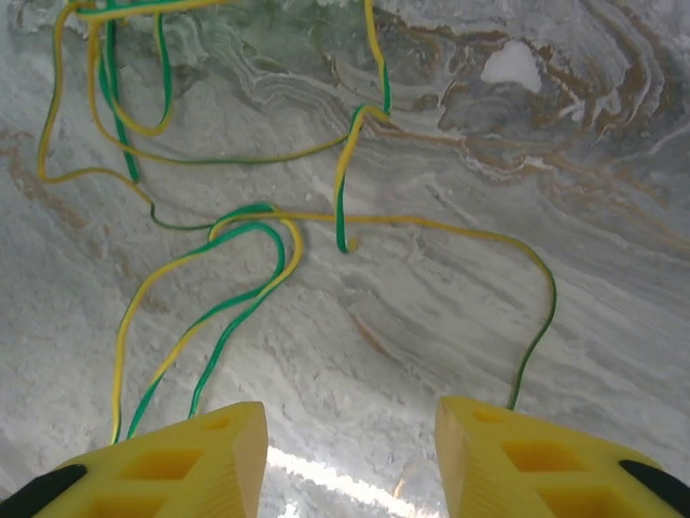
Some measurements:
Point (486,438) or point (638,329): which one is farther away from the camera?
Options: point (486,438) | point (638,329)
point (638,329)
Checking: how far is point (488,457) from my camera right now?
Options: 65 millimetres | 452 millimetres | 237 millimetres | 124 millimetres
65 millimetres
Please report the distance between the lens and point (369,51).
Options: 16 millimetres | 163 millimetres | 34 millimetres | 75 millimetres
163 millimetres
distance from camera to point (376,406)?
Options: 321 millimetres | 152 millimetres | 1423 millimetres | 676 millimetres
152 millimetres
